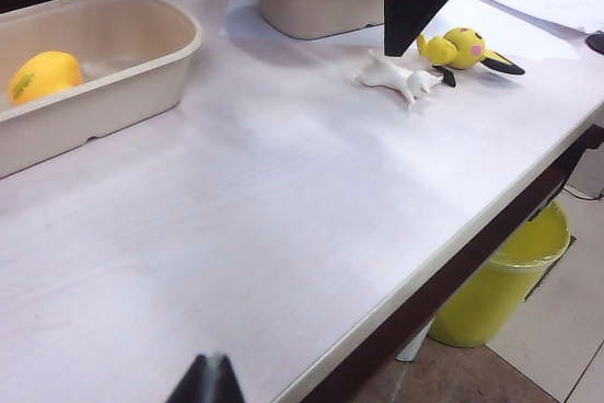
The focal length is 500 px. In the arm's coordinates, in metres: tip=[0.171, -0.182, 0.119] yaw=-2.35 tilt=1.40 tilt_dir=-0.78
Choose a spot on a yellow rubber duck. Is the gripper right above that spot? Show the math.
Yellow rubber duck: pixel (44, 76)
Where the gripper would land: below the image
Error right in the image ≈ -0.122 m
Error up in the image ≈ 0.217 m
Image right, in the arm's axes = (cos(yaw), sin(yaw)) = (cos(-2.35), sin(-2.35)) = (-0.703, -0.711)
Image up, in the arm's axes = (-sin(yaw), cos(yaw)) = (0.711, -0.703)
Move = error right · image right + error up · image up = -0.122 · (-0.703, -0.711) + 0.217 · (0.711, -0.703) = (0.240, -0.066) m
Goal = tip + move = (0.171, -0.182) + (0.240, -0.066) = (0.411, -0.248) m
Length of the move = √(0.240² + (-0.066)²) = 0.249 m
Lined up (within 0.02 m)? 0.249 ≥ 0.02, so no
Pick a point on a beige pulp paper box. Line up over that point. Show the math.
Beige pulp paper box: pixel (113, 95)
Where the gripper would land: below the image
Error right in the image ≈ -0.077 m
Error up in the image ≈ 0.199 m
Image right, in the arm's axes = (cos(yaw), sin(yaw)) = (cos(-2.35), sin(-2.35)) = (-0.703, -0.711)
Image up, in the arm's axes = (-sin(yaw), cos(yaw)) = (0.711, -0.703)
Move = error right · image right + error up · image up = -0.077 · (-0.703, -0.711) + 0.199 · (0.711, -0.703) = (0.196, -0.085) m
Goal = tip + move = (0.171, -0.182) + (0.196, -0.085) = (0.367, -0.267) m
Length of the move = √(0.196² + (-0.085)²) = 0.214 m
Lined up before moving (within 0.02 m)? 0.214 ≥ 0.02, so no
